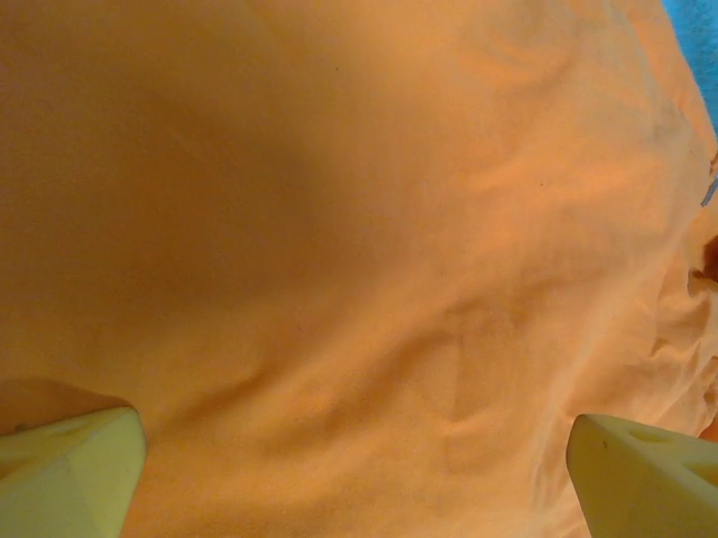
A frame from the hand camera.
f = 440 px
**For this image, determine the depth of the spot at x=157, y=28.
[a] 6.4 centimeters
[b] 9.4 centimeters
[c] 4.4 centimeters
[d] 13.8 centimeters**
b

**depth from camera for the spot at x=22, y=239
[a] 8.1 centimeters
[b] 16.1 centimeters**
a

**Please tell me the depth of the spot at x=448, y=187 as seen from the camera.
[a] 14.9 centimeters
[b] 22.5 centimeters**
a

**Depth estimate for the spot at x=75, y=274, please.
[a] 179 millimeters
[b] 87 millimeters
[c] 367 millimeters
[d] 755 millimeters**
b

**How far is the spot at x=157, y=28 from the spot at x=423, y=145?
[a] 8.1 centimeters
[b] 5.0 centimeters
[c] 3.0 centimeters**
a

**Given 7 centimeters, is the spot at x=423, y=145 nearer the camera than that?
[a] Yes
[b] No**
b

